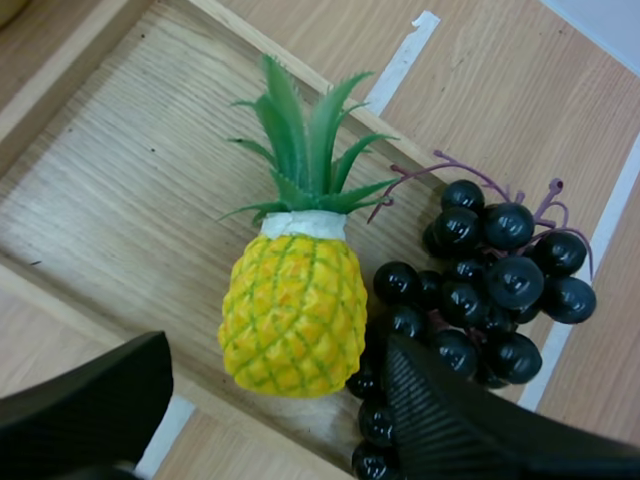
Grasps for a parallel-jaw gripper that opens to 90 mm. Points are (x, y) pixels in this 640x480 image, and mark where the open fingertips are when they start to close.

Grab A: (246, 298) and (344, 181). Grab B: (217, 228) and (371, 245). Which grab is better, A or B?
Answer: B

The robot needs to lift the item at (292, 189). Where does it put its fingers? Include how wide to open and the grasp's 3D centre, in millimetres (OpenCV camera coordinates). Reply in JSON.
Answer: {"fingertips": [[212, 222], [376, 246]], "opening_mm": 73, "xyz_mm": [-11, -4, 170]}

